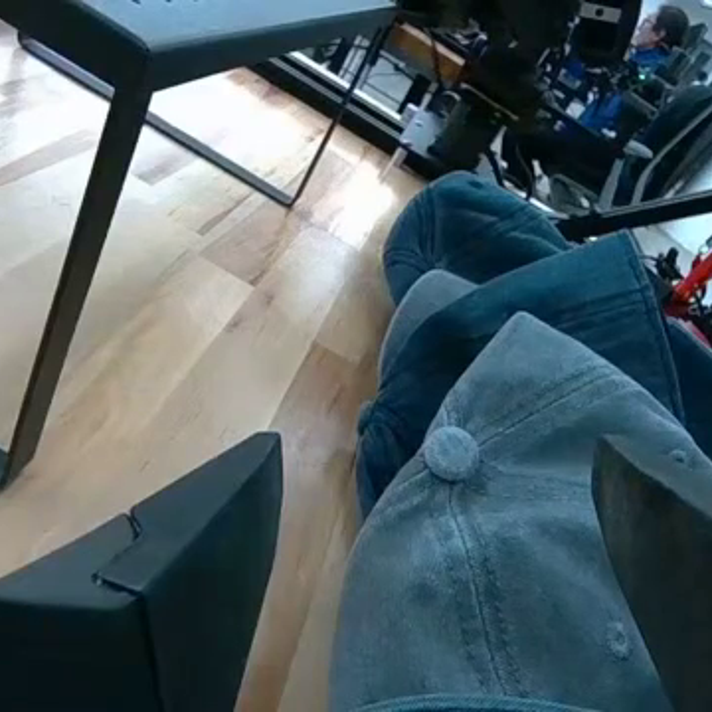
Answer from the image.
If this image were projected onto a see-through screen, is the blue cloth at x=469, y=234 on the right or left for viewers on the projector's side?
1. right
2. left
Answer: 1
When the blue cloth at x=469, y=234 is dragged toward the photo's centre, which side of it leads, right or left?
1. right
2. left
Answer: 2
